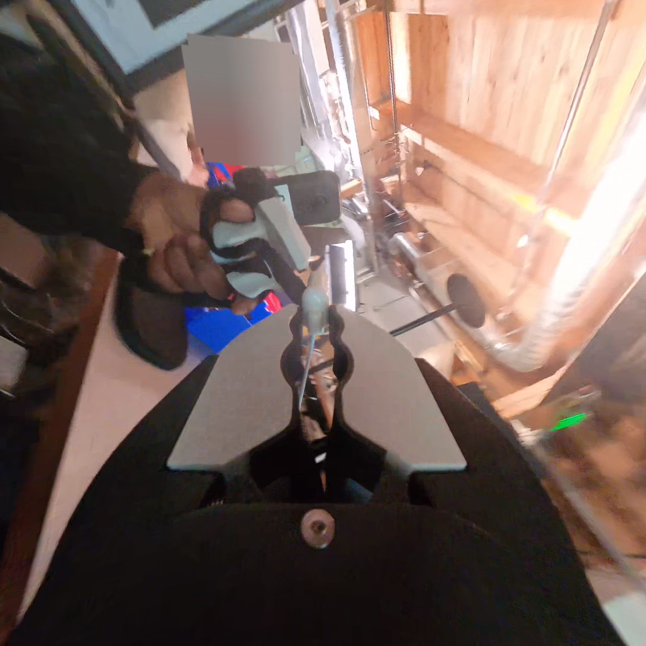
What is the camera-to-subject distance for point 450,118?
376.7cm

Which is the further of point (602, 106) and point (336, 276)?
point (602, 106)

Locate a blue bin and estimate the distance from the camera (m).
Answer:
(214, 329), 0.533 m

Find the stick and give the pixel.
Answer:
(307, 367)

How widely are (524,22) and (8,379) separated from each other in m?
4.022

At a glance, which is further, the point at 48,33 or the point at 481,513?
the point at 48,33

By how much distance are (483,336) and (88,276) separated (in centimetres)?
389.5

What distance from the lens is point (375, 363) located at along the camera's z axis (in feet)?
0.305

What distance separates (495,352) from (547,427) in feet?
3.423

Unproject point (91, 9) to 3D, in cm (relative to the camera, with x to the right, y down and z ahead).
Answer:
(-28.2, -38.1, 35.7)

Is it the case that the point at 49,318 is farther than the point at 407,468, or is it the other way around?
the point at 49,318

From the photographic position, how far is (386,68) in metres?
4.430

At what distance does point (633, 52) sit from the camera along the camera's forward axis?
1.917 m

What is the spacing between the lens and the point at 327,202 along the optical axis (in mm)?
278

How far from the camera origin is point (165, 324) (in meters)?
0.426

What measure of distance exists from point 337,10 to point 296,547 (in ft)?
16.515

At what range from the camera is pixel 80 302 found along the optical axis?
1280mm

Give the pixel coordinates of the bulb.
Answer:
[314, 305]

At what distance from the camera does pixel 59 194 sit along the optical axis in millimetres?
230

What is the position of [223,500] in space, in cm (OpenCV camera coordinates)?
(-2.1, 3.8, 6.2)
